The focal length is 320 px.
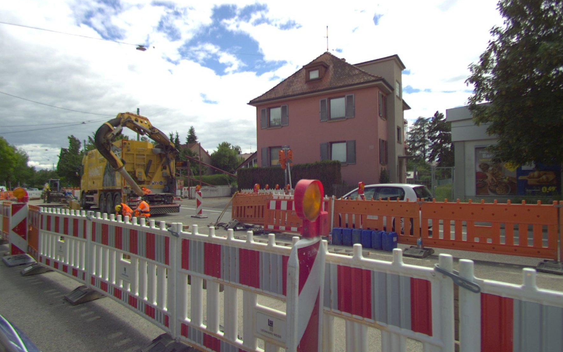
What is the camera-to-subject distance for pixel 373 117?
19.8 meters

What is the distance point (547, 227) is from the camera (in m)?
5.61

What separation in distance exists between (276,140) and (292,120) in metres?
1.94

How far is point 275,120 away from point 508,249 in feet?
63.5

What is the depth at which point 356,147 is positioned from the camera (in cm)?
2031

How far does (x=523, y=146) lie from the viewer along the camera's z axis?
11407 mm

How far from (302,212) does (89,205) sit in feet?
54.4

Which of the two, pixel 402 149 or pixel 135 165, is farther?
pixel 402 149

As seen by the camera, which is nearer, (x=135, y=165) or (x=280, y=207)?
(x=280, y=207)

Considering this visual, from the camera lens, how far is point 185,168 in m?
28.5

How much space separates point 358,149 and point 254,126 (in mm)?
8195

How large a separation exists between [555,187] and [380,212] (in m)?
13.1

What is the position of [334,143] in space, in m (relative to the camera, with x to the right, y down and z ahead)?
(3.49, -2.05, 21.08)

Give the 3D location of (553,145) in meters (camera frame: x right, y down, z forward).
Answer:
(9.56, -1.05, 11.54)

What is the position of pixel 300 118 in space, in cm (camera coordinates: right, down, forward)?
(132, -388, 2236)

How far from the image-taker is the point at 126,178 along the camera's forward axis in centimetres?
1303

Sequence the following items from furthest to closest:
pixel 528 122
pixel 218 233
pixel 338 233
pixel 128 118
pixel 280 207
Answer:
pixel 128 118 > pixel 528 122 > pixel 218 233 > pixel 280 207 > pixel 338 233

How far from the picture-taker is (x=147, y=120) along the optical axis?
14.1 meters

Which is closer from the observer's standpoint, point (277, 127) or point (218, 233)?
point (218, 233)

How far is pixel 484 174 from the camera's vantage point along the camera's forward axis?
1662 cm

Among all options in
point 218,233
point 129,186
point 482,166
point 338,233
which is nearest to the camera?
point 338,233

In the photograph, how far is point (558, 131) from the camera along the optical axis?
1184 cm

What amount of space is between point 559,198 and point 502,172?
246cm
